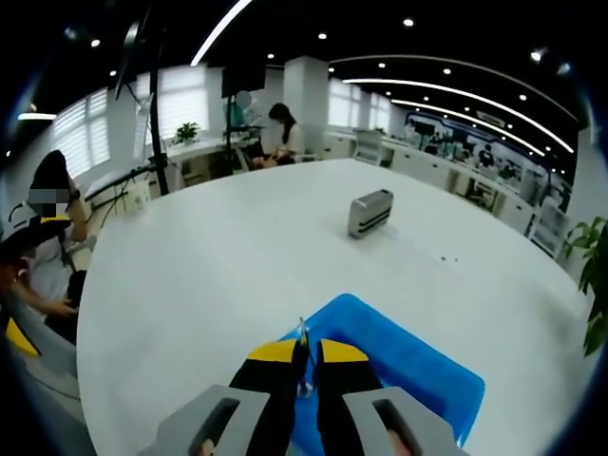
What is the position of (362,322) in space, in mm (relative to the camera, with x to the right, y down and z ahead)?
(51, 73, 169)

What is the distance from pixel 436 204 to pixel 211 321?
2.202ft

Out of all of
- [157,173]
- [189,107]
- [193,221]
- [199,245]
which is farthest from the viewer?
[189,107]

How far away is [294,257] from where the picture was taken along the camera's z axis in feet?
0.991

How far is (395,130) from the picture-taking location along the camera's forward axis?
18.359ft

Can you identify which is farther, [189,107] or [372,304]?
[189,107]

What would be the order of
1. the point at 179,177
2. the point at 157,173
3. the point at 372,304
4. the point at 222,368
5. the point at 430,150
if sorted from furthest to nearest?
the point at 430,150 > the point at 179,177 > the point at 157,173 > the point at 372,304 > the point at 222,368

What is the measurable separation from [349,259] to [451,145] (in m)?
5.368

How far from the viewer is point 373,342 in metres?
0.165

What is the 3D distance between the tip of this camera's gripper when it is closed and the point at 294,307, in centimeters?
10.4

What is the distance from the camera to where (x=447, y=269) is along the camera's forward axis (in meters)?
0.289

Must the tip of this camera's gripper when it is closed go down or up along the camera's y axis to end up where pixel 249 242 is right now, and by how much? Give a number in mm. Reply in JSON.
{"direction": "up", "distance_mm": 63}

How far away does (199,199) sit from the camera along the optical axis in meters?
0.485

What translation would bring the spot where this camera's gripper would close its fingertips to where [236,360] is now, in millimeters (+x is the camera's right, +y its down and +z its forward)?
(-73, 53, 39)

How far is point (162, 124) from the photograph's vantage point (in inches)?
102.46

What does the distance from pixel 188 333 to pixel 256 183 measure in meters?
0.501

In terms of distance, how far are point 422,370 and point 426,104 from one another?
21.828ft

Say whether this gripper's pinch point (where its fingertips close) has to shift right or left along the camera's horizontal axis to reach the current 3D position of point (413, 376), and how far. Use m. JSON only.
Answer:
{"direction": "right", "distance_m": 0.097}

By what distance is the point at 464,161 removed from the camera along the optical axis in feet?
11.397

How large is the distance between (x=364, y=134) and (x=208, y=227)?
279.1cm

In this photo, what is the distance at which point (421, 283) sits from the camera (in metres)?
0.263

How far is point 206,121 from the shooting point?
122.66 inches

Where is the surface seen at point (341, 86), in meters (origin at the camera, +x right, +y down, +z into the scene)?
(0.956, -4.280, 4.226)

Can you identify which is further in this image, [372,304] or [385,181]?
[385,181]

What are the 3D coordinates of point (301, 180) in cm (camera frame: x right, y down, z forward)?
(-1.6, -20.6, 63.2)

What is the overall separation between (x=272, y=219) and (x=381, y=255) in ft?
0.719

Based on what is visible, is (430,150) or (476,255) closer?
(476,255)
